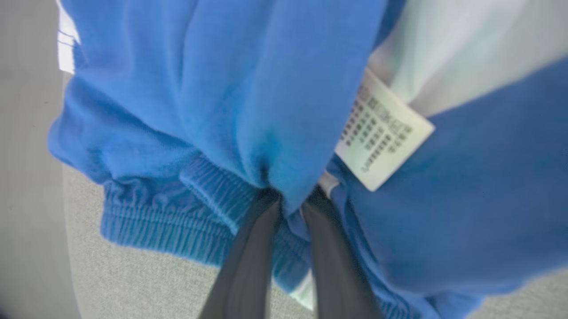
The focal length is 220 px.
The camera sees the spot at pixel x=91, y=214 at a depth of 5.9 inches.
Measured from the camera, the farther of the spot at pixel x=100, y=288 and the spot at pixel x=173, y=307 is the spot at pixel x=100, y=288.
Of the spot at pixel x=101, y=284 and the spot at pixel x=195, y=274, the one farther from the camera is the spot at pixel x=101, y=284.
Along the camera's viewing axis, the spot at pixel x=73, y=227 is 6.3 inches out.
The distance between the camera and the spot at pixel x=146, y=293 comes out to 5.8 inches.
